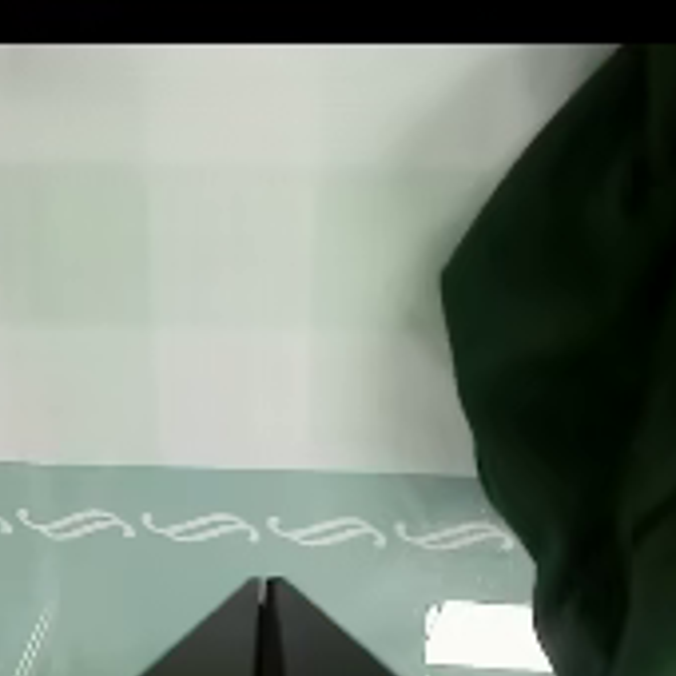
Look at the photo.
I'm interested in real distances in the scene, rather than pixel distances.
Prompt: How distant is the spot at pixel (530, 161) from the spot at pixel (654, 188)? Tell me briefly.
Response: Looks like 0.029 m.

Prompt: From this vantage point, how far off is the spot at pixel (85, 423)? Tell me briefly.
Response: It's about 0.254 m away.

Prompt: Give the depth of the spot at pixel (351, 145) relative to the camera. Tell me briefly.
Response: Maybe 0.235 m.

